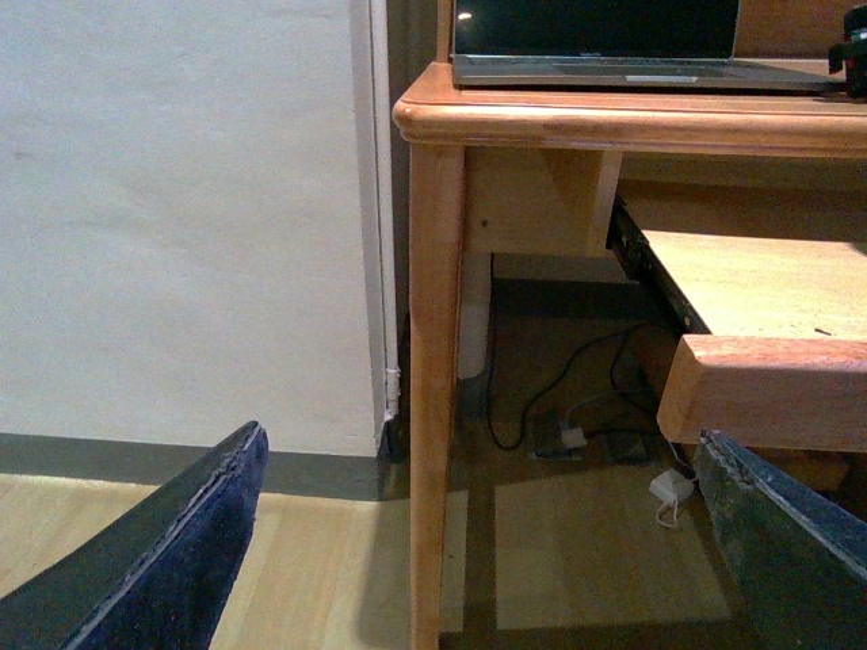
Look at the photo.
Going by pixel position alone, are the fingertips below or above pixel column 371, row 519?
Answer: above
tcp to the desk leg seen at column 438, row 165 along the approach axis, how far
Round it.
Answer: 29 centimetres
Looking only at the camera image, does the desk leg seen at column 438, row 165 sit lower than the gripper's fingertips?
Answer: no
